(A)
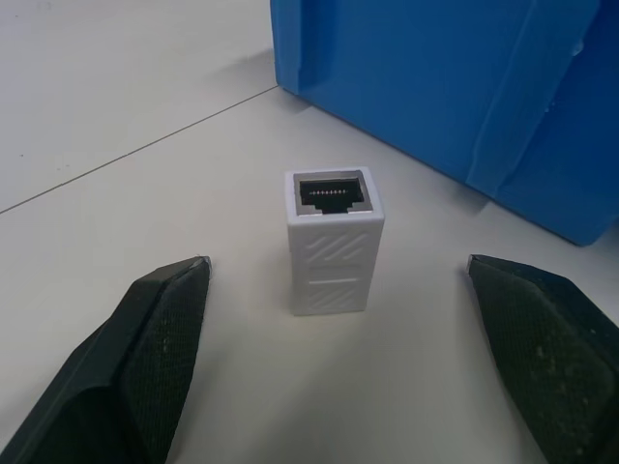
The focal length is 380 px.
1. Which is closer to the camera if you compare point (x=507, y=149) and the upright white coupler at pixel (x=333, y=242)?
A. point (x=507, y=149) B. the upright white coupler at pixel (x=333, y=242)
B
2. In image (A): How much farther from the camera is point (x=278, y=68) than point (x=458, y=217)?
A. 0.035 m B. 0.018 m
A
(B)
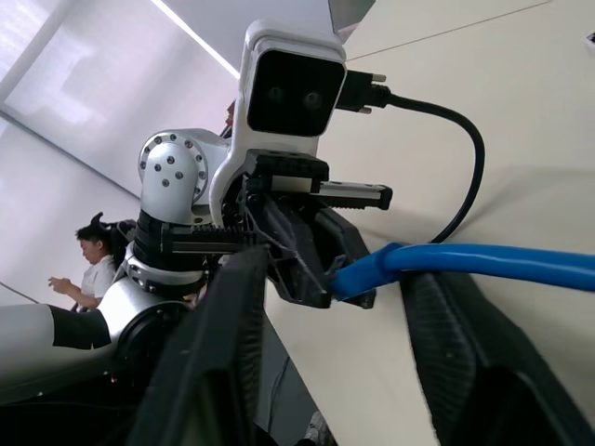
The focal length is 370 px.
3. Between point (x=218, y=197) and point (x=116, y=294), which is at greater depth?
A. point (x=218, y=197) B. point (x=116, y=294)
B
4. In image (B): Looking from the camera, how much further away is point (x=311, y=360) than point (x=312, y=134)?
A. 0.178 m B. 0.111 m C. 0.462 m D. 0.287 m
B
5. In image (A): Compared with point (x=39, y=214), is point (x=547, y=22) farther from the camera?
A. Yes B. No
B
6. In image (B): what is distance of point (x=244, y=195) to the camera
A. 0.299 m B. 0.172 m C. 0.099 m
B
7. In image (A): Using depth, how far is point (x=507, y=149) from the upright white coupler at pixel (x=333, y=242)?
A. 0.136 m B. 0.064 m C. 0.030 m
B
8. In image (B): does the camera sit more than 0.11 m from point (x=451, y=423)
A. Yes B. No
B
